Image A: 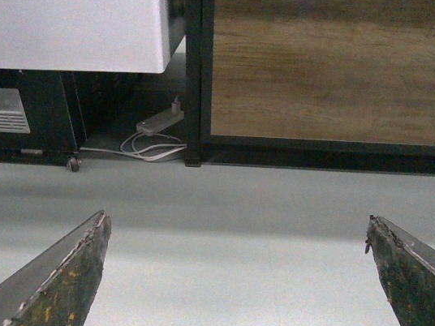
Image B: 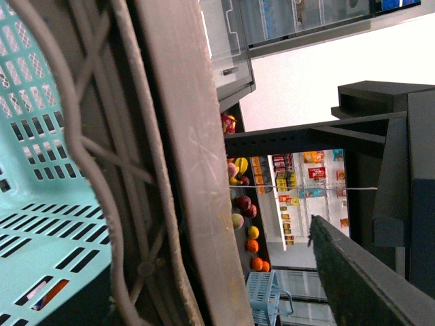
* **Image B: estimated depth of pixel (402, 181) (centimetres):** 31.1
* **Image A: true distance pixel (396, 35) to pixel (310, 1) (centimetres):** 24.7
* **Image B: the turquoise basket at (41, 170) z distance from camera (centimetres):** 30.2
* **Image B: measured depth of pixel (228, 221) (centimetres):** 7.1
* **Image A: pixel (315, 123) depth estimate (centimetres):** 98.3
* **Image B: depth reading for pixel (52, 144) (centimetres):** 28.5
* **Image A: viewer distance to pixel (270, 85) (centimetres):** 92.3
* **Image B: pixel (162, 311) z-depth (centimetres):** 6.4
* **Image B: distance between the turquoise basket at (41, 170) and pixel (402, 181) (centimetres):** 41.3
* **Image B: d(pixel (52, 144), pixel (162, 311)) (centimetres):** 28.0
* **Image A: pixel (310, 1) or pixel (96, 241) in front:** pixel (96, 241)
